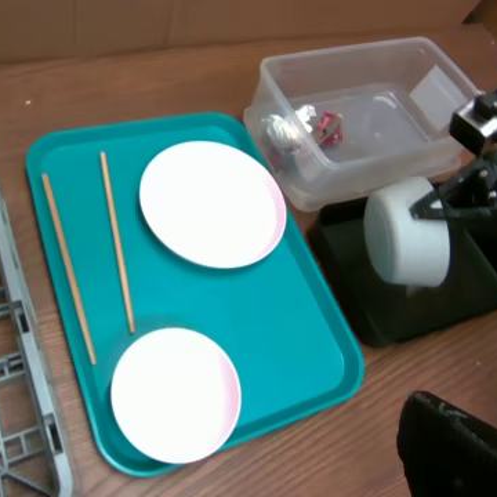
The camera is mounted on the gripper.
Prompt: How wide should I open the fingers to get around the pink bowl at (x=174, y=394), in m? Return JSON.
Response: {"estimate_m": 0.122}

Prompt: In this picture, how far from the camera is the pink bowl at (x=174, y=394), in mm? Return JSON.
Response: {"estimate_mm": 450}

